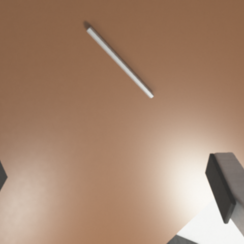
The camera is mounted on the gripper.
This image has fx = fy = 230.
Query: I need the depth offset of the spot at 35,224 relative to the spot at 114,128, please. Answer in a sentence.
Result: Seen from the camera, the spot at 35,224 lies further off than the spot at 114,128 by about 42 mm.
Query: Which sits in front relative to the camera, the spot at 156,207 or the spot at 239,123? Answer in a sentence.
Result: Comparing the spot at 156,207 with the spot at 239,123, the nearer to the camera is the spot at 239,123.
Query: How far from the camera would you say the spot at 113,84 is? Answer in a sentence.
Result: From the lens, the spot at 113,84 is about 179 mm away.
